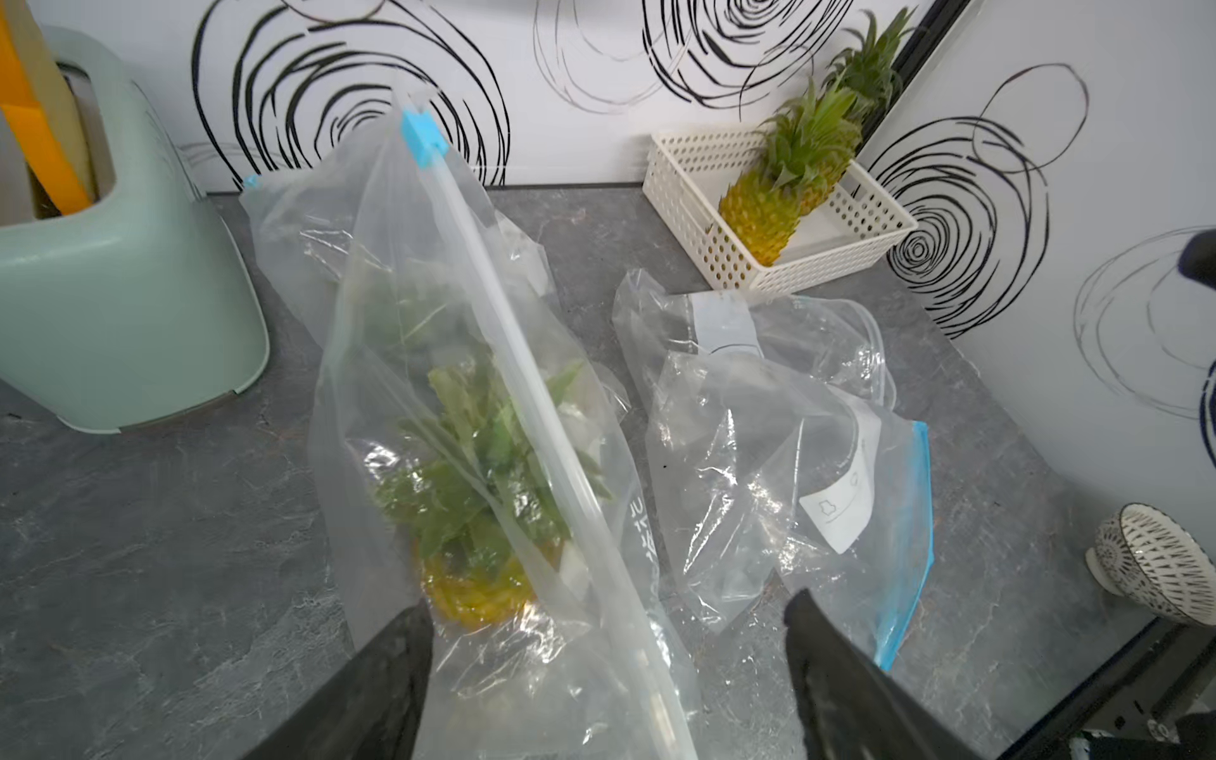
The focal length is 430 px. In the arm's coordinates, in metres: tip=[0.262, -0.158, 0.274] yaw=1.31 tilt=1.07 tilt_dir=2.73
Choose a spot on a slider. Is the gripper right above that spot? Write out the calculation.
Slider: pixel (420, 135)
Going straight down, the gripper lands at: (508, 664)
Error right in the picture ≈ -0.064 m
Error up in the picture ≈ 0.122 m
Picture right, in the arm's axes = (cos(yaw), sin(yaw)) = (cos(1.31), sin(1.31)) = (0.258, 0.966)
Picture up, in the arm's axes = (-sin(yaw), cos(yaw)) = (-0.966, 0.258)
Move = error right × picture right + error up × picture up = -0.064 × (0.258, 0.966) + 0.122 × (-0.966, 0.258) = (-0.134, -0.030) m
New position = tip + move = (0.262, -0.158) + (-0.134, -0.030) = (0.128, -0.188) m
Distance to move = √((-0.134)² + (-0.030)²) = 0.137 m
Lined up (within 0.02 m)? 0.137 ≥ 0.02, so no
